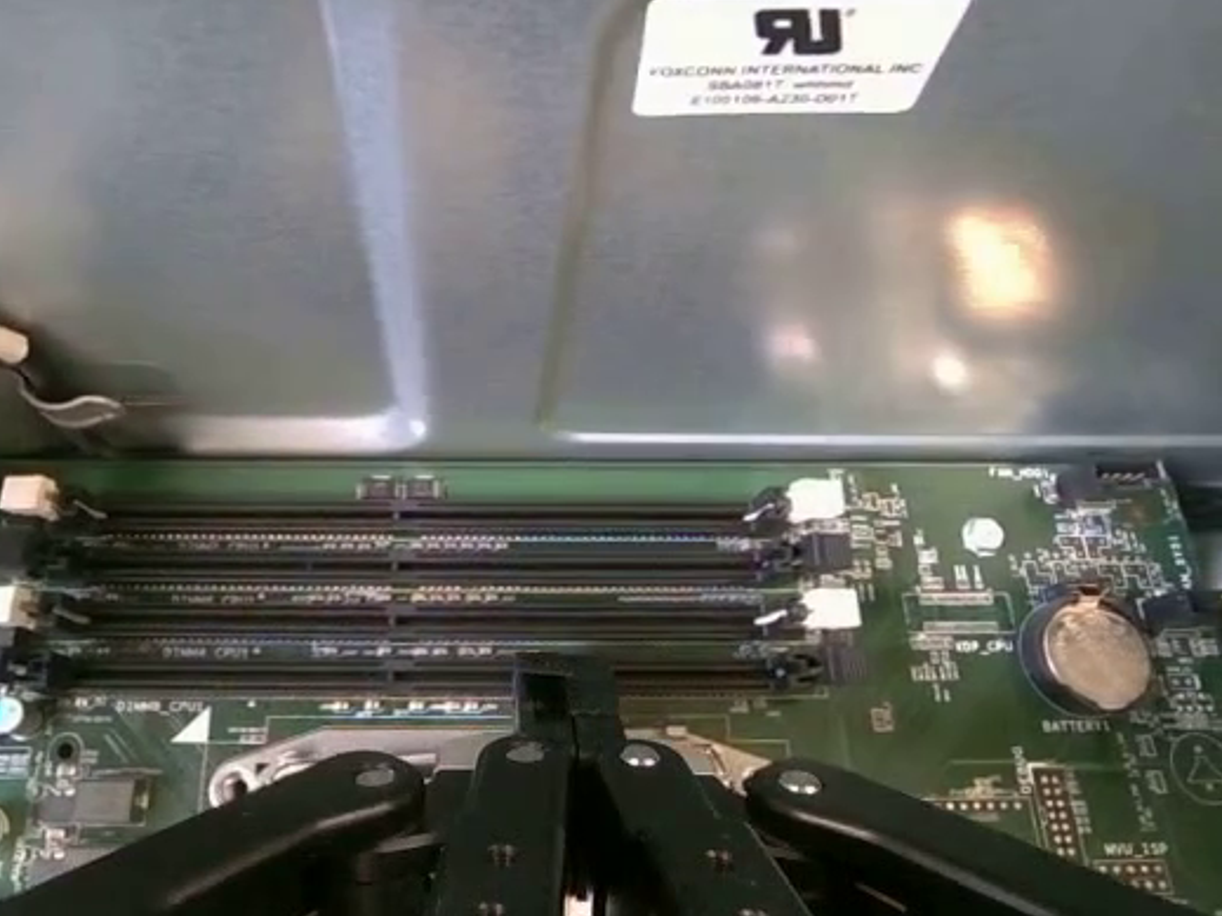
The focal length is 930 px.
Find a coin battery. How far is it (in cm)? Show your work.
Pixel: (1091, 648)
Endpoints: (1044, 698), (1127, 614)
Span in the image = sqrt((1127 - 1044)^2 + (698 - 614)^2) = 118 px
True span ≈ 2.3 cm
Depth = focal length * true span / span in the image = 930 * 2.3 / 118 = 18.1 cm
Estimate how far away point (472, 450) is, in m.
0.188
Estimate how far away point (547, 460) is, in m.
0.190
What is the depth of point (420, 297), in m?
0.135
